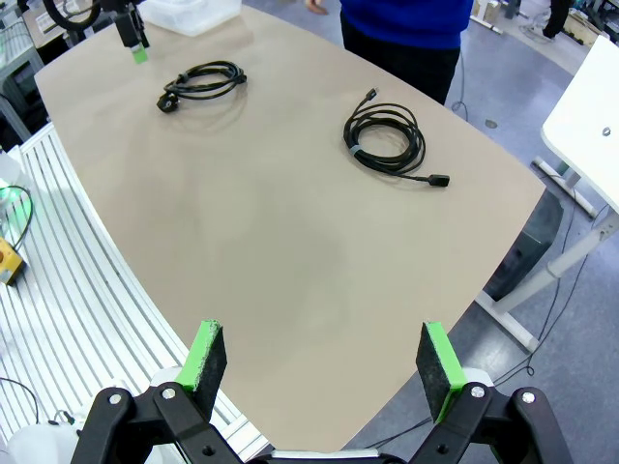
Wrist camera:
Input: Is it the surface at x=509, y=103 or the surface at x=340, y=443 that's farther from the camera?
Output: surface at x=509, y=103
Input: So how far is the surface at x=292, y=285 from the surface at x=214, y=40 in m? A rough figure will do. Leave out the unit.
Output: 0.63
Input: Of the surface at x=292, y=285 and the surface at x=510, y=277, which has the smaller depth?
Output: surface at x=292, y=285
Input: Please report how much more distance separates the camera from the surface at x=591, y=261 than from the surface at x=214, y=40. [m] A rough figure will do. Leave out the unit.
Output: 0.66
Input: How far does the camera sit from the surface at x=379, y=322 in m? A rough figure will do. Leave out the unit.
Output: 0.42
